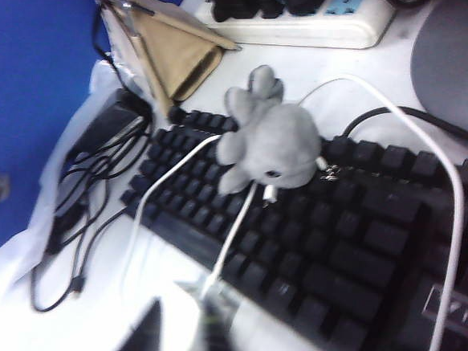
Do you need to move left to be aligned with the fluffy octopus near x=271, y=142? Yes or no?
no
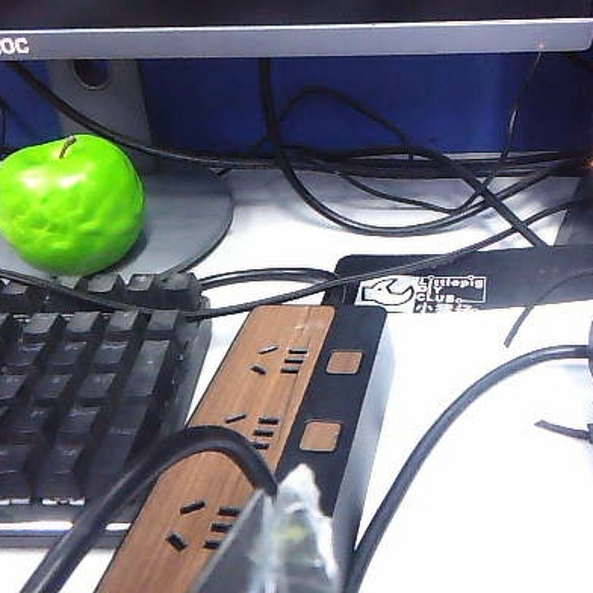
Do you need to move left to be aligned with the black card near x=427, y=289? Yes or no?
no
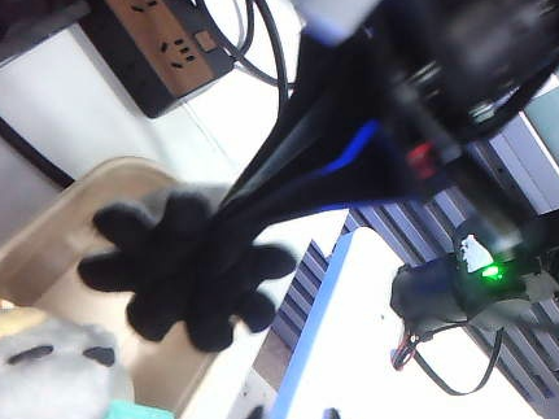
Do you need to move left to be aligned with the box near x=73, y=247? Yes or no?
yes
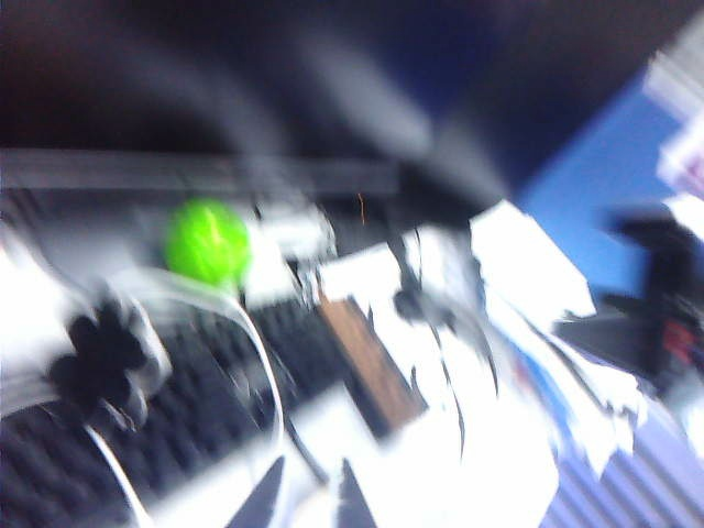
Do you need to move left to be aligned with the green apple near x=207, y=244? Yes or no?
yes
